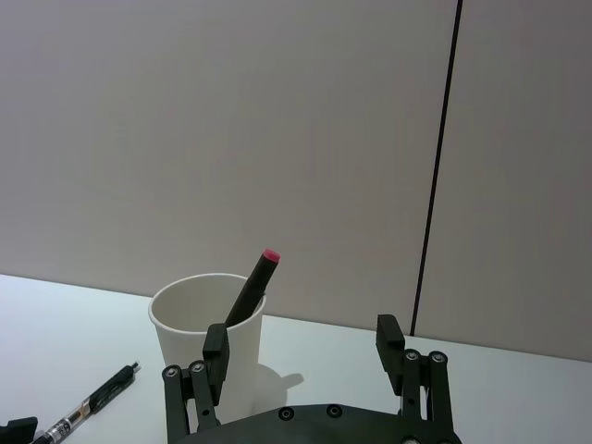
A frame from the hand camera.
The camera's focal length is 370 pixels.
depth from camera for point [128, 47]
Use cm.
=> About 38.0 cm.
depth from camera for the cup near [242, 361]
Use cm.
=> About 26.3 cm.
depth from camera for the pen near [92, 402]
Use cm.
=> About 31.1 cm.
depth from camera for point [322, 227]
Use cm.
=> About 39.8 cm.
